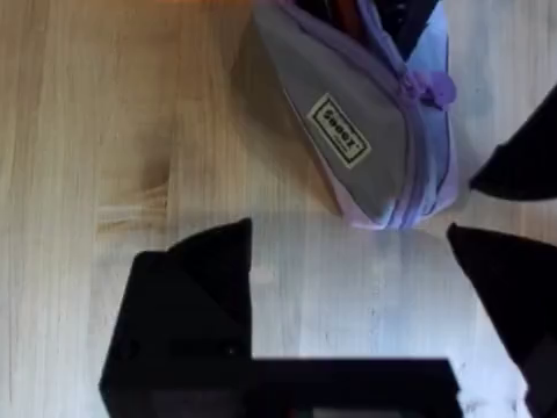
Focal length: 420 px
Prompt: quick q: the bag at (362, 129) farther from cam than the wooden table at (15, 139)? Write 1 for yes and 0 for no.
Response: 0

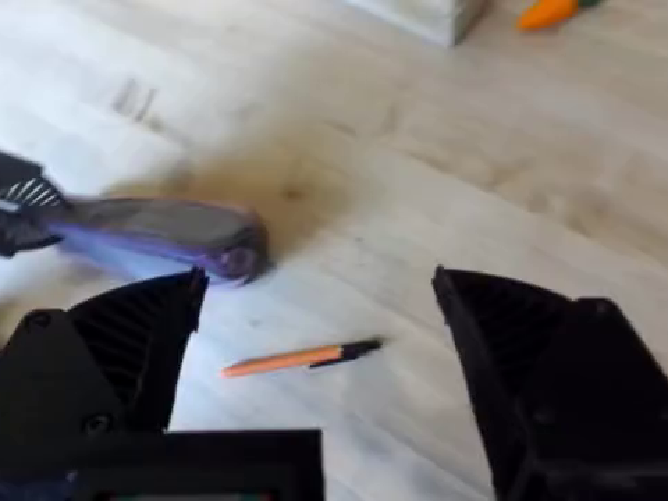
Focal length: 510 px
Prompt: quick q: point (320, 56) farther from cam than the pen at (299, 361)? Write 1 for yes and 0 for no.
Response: 1

